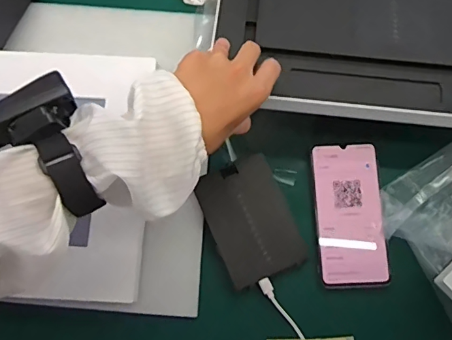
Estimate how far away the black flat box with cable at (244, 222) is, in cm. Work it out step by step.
Edge pixels: (229, 164), (277, 273)
Actual size across the view: about 12.0 cm
Apparent size = sqrt((277 - 229)^2 + (273 - 164)^2) = 119 px
Focal length: about 460 px
Distance = focal length * actual size / apparent size = 460 * 12.0 / 119 = 46.4 cm
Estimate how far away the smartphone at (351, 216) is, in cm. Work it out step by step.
Edge pixels: (340, 145), (353, 287)
Actual size across the view: about 14.5 cm
Apparent size = sqrt((353 - 340)^2 + (287 - 145)^2) = 143 px
Distance = focal length * actual size / apparent size = 460 * 14.5 / 143 = 46.6 cm
